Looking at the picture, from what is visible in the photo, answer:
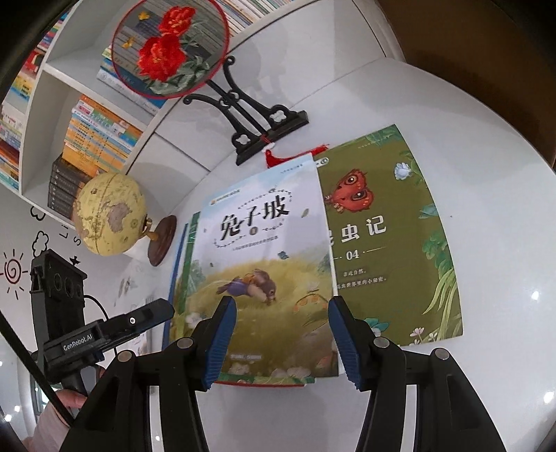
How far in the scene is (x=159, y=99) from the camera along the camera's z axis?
328 millimetres

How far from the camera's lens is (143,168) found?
1.367ft

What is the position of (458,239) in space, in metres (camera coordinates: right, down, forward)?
(0.141, -0.005, 0.126)

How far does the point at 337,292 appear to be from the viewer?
0.530ft

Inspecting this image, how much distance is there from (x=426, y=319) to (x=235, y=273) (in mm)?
175

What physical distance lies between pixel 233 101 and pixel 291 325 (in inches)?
12.90

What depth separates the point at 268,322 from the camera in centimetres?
16.9

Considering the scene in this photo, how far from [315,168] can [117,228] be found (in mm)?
382

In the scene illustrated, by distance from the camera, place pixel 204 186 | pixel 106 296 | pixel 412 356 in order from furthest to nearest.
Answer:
pixel 106 296 → pixel 204 186 → pixel 412 356

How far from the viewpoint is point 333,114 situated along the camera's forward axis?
10.98 inches

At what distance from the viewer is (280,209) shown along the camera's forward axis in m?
0.216

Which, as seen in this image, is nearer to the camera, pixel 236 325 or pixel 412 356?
pixel 412 356

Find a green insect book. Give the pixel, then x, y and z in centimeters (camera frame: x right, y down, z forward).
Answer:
(389,236), at (9.0, -0.8, 16.1)

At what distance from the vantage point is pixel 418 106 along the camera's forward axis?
0.187m

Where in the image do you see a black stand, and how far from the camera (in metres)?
(280, 128), 0.327 metres

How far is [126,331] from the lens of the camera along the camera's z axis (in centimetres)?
13.4

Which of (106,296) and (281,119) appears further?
(106,296)

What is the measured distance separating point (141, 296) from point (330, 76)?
0.681 meters

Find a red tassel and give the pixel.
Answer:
(272,161)

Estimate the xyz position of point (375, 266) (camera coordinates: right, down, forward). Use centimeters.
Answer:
(7.6, 1.6, 16.0)
